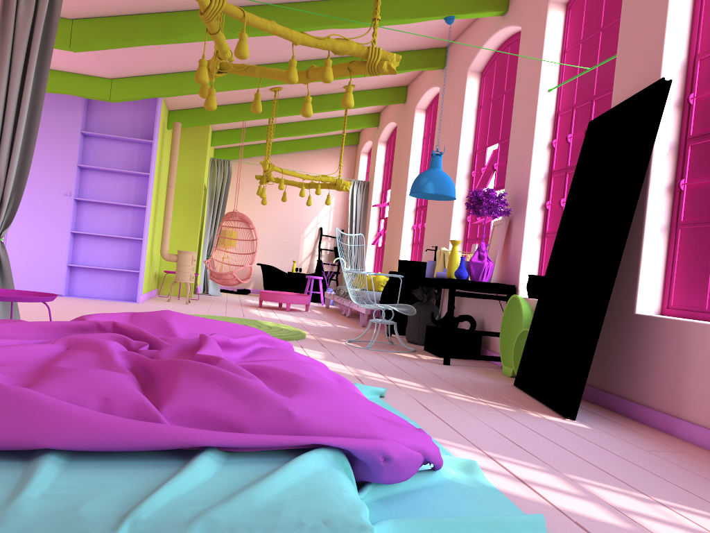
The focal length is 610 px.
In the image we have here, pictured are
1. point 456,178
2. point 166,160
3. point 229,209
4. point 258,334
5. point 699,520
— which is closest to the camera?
point 699,520

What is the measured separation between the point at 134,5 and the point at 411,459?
544 cm

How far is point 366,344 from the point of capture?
6.76 metres

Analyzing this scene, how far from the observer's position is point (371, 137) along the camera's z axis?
530 inches

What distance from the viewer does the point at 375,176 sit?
503 inches

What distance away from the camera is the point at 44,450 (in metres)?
1.60

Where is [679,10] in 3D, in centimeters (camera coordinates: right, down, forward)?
(223, -181, 422)

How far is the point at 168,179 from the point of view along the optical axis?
378 inches

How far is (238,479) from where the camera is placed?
1608 millimetres

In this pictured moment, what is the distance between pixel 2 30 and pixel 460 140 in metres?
5.29

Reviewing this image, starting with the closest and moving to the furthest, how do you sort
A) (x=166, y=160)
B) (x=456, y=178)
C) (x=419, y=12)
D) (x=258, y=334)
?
(x=258, y=334) < (x=419, y=12) < (x=456, y=178) < (x=166, y=160)

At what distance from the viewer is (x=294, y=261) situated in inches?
540

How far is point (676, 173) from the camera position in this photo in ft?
13.9

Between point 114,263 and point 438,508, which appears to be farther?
point 114,263

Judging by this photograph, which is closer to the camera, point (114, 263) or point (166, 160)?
point (114, 263)

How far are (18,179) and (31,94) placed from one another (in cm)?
62

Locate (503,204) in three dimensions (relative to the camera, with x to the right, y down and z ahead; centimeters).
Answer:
(143, -67, 594)

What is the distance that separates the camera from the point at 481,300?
677cm

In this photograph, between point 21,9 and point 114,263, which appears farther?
point 114,263

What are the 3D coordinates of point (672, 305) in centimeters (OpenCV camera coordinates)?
(216, 21, 418)

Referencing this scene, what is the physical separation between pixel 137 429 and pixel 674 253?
381 centimetres

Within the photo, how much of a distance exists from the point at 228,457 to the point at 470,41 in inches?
289

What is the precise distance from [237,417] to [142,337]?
0.96 metres
